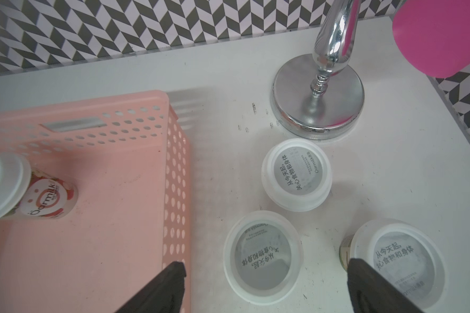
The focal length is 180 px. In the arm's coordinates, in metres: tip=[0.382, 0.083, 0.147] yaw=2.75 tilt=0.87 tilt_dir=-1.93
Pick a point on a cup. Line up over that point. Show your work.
Cup: pixel (262, 257)
Where the gripper would land: (258, 258)
Gap right in the picture ≈ 0.003 m
Gap up in the picture ≈ 0.001 m
Picture right, in the arm's axes = (cos(yaw), sin(yaw)) = (cos(2.75), sin(2.75)) = (-0.924, 0.382)
Picture up, in the arm's axes = (-sin(yaw), cos(yaw)) = (-0.382, -0.924)
Move = gap right × picture right + gap up × picture up = 0.003 × (-0.924, 0.382) + 0.001 × (-0.382, -0.924) = (-0.003, 0.000) m
Goal = tip + move = (0.382, 0.083) + (-0.003, 0.000) = (0.379, 0.083) m
Distance to move = √((-0.003)² + 0.000²) = 0.003 m
Lined up before the move (within 0.02 m)? 0.003 < 0.02, so yes
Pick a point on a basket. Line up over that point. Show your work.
Basket: pixel (174, 170)
Where the gripper would land: (258, 258)
Gap right in the picture ≈ -0.095 m
Gap up in the picture ≈ 0.082 m
Picture right, in the arm's axes = (cos(yaw), sin(yaw)) = (cos(2.75), sin(2.75)) = (-0.924, 0.382)
Picture up, in the arm's axes = (-sin(yaw), cos(yaw)) = (-0.382, -0.924)
Move = gap right × picture right + gap up × picture up = -0.095 × (-0.924, 0.382) + 0.082 × (-0.382, -0.924) = (0.056, -0.112) m
Goal = tip + move = (0.382, 0.083) + (0.056, -0.112) = (0.438, -0.029) m
Distance to move = √(0.056² + (-0.112)²) = 0.125 m
Lined up before the move (within 0.02 m)? 0.125 ≥ 0.02, so no
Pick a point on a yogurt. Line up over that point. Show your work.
Yogurt: pixel (46, 198)
Where the gripper would land: (258, 258)
Gap right in the picture ≈ -0.252 m
Gap up in the picture ≈ 0.056 m
Picture right, in the arm's axes = (cos(yaw), sin(yaw)) = (cos(2.75), sin(2.75)) = (-0.924, 0.382)
Picture up, in the arm's axes = (-sin(yaw), cos(yaw)) = (-0.382, -0.924)
Move = gap right × picture right + gap up × picture up = -0.252 × (-0.924, 0.382) + 0.056 × (-0.382, -0.924) = (0.211, -0.148) m
Goal = tip + move = (0.382, 0.083) + (0.211, -0.148) = (0.593, -0.065) m
Distance to move = √(0.211² + (-0.148)²) = 0.258 m
Lined up before the move (within 0.02 m)? 0.258 ≥ 0.02, so no
